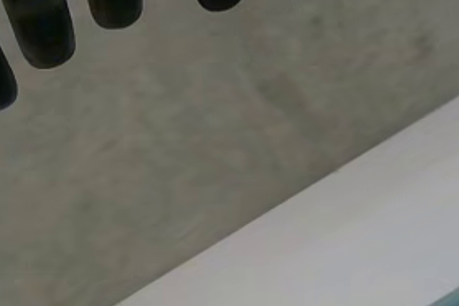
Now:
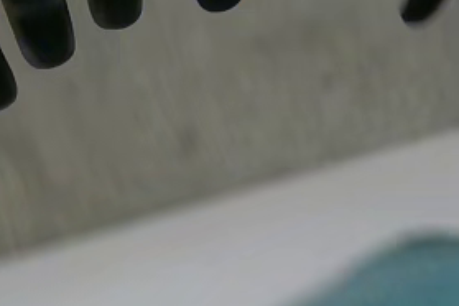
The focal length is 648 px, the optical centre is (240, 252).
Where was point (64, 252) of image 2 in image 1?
[346, 175]
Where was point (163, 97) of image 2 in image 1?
[394, 9]
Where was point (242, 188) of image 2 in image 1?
out of view
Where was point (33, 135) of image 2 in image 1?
[292, 77]
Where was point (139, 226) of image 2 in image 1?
[401, 136]
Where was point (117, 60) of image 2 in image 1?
out of view
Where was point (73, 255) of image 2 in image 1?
[356, 175]
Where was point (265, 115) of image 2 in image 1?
out of view
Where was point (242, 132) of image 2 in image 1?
out of view
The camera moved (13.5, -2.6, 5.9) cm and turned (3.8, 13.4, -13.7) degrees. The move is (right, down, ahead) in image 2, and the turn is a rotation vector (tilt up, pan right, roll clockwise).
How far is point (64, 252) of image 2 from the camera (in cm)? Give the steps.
In image 1: (346, 175)
Lens distortion: small
Without the rotation = (346, 175) rotated by (-3.8, -13.4, 13.7) degrees = (205, 228)
Parallax in x = 205 − 64 = 141 px
Pixels from centre = 205 − 240 = -35 px
Depth = (focal length × move right − pixels from centre × move ahead) ÷ parallax = (648 × 13.5 − (-35) × 5.9) ÷ 141 = (8748 − (-206.5)) ÷ 141 = 8954.5 ÷ 141 = 63.5 cm
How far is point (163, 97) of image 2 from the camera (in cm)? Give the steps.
In image 1: (394, 9)
Lens distortion: small
Without the rotation = (394, 9) rotated by (-3.8, -13.4, 13.7) degrees = (284, 87)
Parallax in x = 284 − 163 = 121 px
Pixels from centre = 284 − 240 = 44 px
Depth = (focal length × move right − pixels from centre × move ahead) ÷ parallax = (648 × 13.5 − 44 × 5.9) ÷ 121 = (8748 − 259.6) ÷ 121 = 8488.4 ÷ 121 = 70.2 cm
